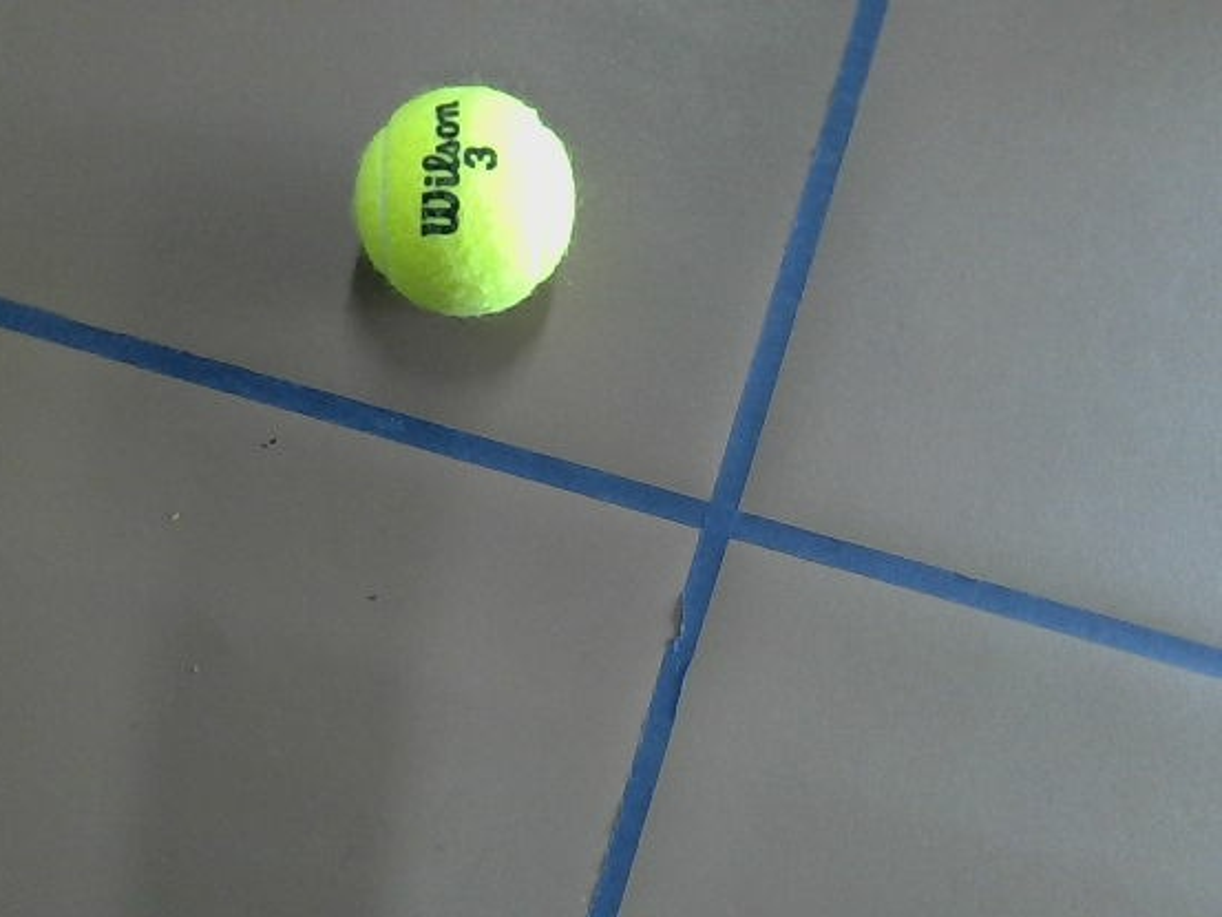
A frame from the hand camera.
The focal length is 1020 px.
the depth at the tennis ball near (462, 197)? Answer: Looks like 29.2 cm.
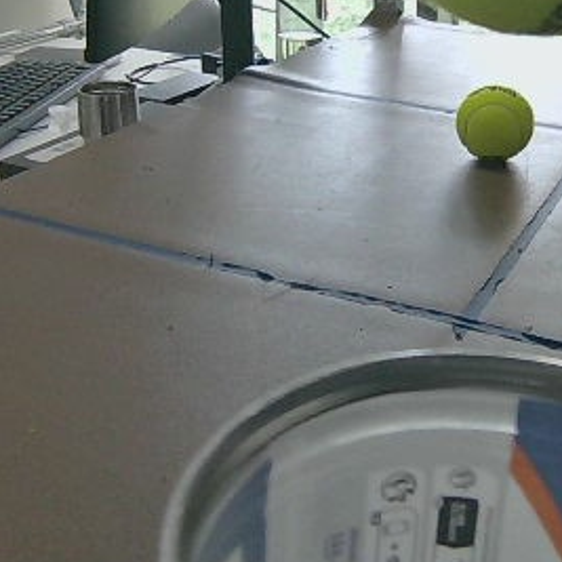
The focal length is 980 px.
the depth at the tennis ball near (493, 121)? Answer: Looks like 81.9 cm.
